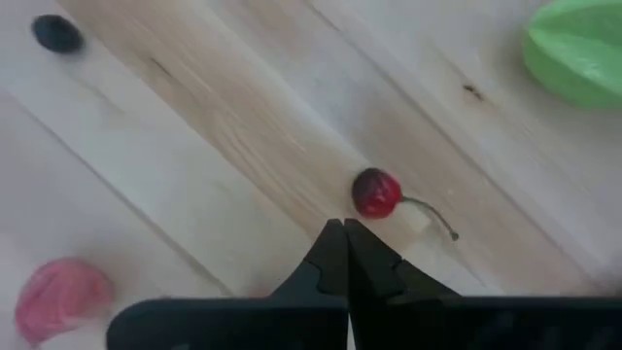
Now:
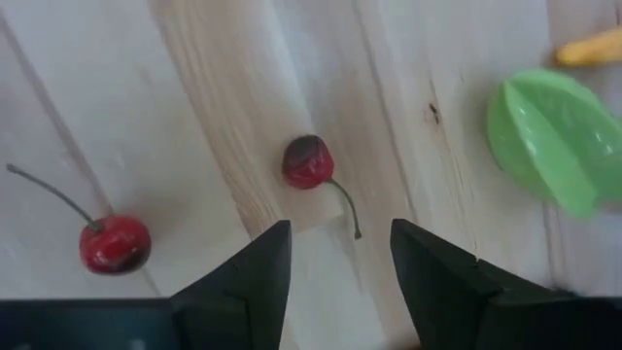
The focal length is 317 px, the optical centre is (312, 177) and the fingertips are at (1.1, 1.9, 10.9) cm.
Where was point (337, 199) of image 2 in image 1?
[418, 211]
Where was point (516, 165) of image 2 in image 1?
[585, 96]
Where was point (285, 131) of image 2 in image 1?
[343, 175]
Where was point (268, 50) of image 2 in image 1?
[296, 114]
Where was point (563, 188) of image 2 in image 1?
out of view
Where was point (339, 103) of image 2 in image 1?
[377, 126]
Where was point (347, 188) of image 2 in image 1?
[422, 197]
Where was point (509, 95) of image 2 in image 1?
[539, 38]
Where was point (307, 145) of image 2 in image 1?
[368, 180]
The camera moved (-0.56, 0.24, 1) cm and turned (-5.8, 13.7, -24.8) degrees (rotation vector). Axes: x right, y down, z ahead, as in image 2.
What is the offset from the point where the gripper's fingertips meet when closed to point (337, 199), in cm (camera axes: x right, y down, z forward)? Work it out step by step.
Match in image 1: (418, 211)
Lens distortion: small
With the camera's turn undone = (418, 211) rotated by (5.8, -13.7, 24.8) degrees = (324, 202)
Shift in x = 324 - 337 = -13 px
Pixels from centre = 324 - 312 = 12 px
Depth = (focal length × move right - pixels from centre × move ahead) / shift = (317 × (-0.56) - 12 × 1) / (-13) = (-177.52 - 12) / (-13) = -189.52 / (-13) = 14.6 cm
Right of the camera = (x - centre x) × depth / focal length = (337 - 312) × 14.6 / 317 = 1.2 cm
Down from the camera = (y - centre y) × depth / focal length = (199 - 177) × 14.6 / 317 = 1.0 cm
From the fingertips = (right, down, depth) - fingertips = (1.2, 1.0, 14.6) - (1.1, 1.9, 10.9) = (0.1, -0.9, 3.7) cm
Between the fingers? no
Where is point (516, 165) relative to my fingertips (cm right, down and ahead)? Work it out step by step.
Match in image 1: (585, 96)
Lens distortion: small
With the camera's turn undone = (585, 96) rotated by (5.8, -13.7, 24.8) degrees = (491, 168)
Shift in x = 491 - 516 = -25 px
Pixels from centre = 491 - 312 = 179 px
Depth = (focal length × move right - pixels from centre × move ahead) / shift = (317 × (-0.56) - 179 × 1) / (-25) = (-177.52 - 179) / (-25) = -356.52 / (-25) = 14.3 cm
Right of the camera = (x - centre x) × depth / focal length = (516 - 312) × 14.3 / 317 = 9.2 cm
Down from the camera = (y - centre y) × depth / focal length = (165 - 177) × 14.3 / 317 = -0.5 cm
From the fingertips = (right, down, depth) - fingertips = (9.2, -0.5, 14.3) - (1.1, 1.9, 10.9) = (8.1, -2.4, 3.4) cm
Between the fingers? no
